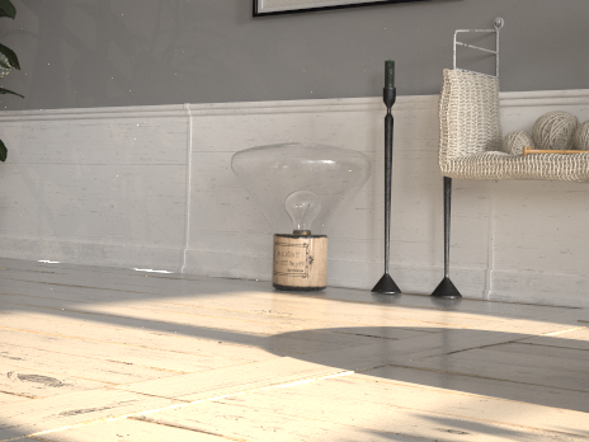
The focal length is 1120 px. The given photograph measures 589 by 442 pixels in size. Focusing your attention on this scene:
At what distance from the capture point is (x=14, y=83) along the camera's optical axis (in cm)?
458

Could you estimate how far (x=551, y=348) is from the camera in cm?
224

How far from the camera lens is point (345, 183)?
327 cm

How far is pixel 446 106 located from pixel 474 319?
2.18 feet

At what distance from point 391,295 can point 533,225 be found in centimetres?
46

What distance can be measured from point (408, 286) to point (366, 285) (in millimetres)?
148

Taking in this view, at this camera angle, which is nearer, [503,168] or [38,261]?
[503,168]

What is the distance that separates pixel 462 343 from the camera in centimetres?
225

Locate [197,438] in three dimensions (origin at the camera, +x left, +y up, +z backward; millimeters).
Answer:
(113, -249, -1329)

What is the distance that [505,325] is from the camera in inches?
102

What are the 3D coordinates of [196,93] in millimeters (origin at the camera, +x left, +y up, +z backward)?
(353, 457, -3994)

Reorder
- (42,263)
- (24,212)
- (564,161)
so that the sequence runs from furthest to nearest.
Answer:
(24,212) > (42,263) > (564,161)

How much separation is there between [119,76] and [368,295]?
1476 millimetres

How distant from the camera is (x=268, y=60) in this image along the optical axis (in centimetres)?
380

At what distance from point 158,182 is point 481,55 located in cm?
136

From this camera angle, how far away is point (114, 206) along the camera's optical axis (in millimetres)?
4231

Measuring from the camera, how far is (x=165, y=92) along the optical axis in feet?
13.4

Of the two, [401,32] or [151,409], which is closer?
[151,409]

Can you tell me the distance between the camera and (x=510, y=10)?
10.7ft

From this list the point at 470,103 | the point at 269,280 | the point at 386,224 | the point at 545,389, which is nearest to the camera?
the point at 545,389

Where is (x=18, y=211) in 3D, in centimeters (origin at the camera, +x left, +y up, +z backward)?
(112, 4, -455)

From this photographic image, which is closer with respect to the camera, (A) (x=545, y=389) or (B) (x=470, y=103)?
(A) (x=545, y=389)

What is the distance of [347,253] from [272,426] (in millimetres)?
2213
